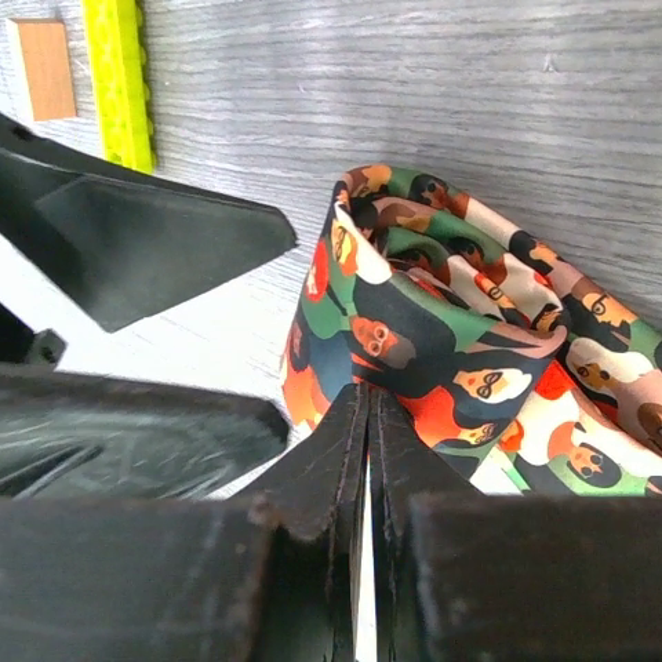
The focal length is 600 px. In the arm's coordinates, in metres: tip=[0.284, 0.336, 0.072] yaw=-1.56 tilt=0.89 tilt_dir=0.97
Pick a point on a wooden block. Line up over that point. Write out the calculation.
Wooden block: pixel (40, 33)
Spot straight below the gripper: (495, 337)
Error right in the image ≈ -0.277 m
Error up in the image ≈ 0.093 m
Image right, in the arm's axes = (cos(yaw), sin(yaw)) = (cos(-1.56), sin(-1.56)) = (0.011, -1.000)
Image up, in the arm's axes = (-sin(yaw), cos(yaw)) = (1.000, 0.011)
Move = error right × image right + error up × image up = -0.277 × (0.011, -1.000) + 0.093 × (1.000, 0.011) = (0.090, 0.278) m
Goal = tip + move = (0.284, 0.336) + (0.090, 0.278) = (0.374, 0.614) m
Distance to move = √(0.090² + 0.278²) = 0.292 m
Lined up before the move (within 0.02 m)? 0.292 ≥ 0.02, so no
